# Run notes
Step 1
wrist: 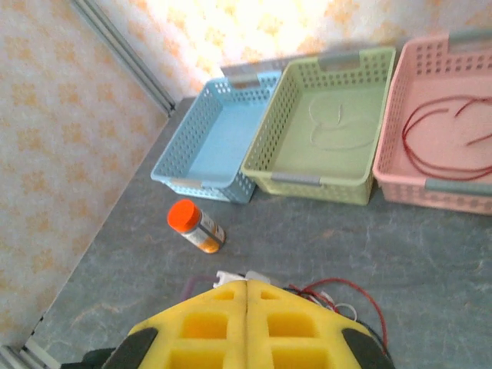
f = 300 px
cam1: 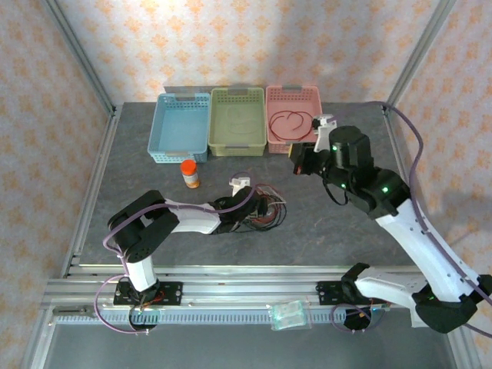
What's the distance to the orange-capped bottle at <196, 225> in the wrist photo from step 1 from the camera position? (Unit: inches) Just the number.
19.0

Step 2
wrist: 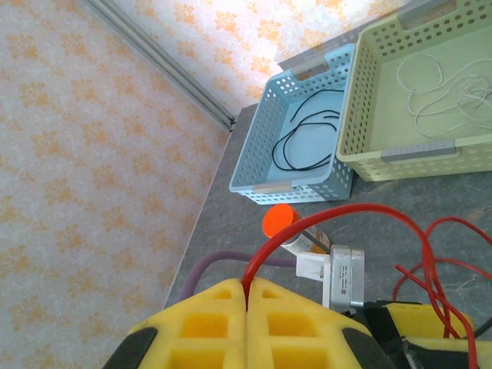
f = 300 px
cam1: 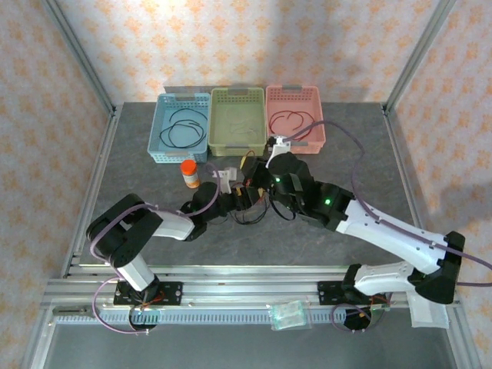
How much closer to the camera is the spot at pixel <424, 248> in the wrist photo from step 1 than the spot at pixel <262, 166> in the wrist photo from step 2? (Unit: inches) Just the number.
8.6

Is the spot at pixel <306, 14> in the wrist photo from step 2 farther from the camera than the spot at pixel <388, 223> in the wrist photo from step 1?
Yes.

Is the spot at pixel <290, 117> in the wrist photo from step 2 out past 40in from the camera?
No.

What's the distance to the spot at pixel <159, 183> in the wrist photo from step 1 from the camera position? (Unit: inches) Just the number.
28.6

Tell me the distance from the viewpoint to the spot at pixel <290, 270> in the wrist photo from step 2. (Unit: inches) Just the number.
18.9

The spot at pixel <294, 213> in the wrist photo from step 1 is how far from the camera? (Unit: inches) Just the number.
20.5

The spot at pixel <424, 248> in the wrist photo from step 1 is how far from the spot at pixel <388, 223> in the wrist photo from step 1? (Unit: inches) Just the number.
2.3

